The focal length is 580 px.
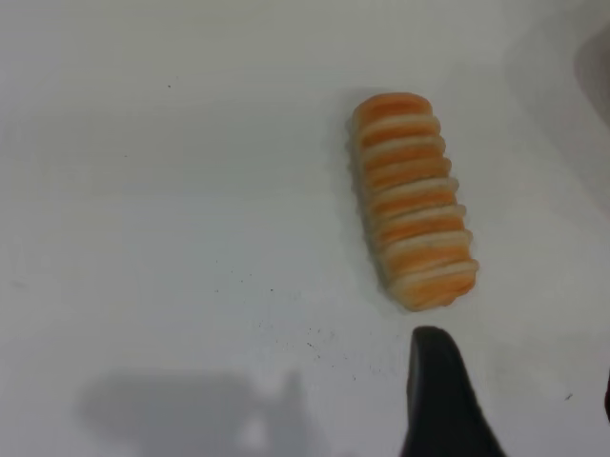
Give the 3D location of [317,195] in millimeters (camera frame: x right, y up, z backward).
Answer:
(4, 25, -361)

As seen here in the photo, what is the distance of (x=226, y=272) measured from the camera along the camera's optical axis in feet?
1.09

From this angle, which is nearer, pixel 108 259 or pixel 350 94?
pixel 108 259

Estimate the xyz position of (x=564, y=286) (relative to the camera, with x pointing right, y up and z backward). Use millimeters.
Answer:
(160, -32, -373)

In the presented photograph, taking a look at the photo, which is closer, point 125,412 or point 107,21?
point 125,412

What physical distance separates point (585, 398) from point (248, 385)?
201mm

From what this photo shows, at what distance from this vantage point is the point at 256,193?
1.159 feet

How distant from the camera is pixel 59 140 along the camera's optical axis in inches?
13.34

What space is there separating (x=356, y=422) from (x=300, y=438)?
3.2 cm

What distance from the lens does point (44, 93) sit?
1.134 feet

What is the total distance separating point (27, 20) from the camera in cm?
35.8

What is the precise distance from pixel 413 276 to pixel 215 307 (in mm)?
110

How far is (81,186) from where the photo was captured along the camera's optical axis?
0.33 metres

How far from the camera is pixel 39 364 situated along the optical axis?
298 millimetres

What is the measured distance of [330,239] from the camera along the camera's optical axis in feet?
1.16

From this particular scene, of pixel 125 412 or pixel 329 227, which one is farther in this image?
pixel 329 227

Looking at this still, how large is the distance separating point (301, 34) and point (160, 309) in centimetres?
20.8

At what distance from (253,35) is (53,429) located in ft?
0.87

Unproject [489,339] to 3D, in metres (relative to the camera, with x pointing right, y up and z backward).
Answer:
(0.106, -0.062, -0.351)

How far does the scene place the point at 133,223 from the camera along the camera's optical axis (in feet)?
1.09

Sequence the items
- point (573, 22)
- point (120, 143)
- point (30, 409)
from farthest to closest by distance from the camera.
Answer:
point (573, 22) > point (120, 143) > point (30, 409)

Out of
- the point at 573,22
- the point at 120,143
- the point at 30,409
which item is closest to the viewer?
the point at 30,409

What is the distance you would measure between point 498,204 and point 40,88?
29.1 cm
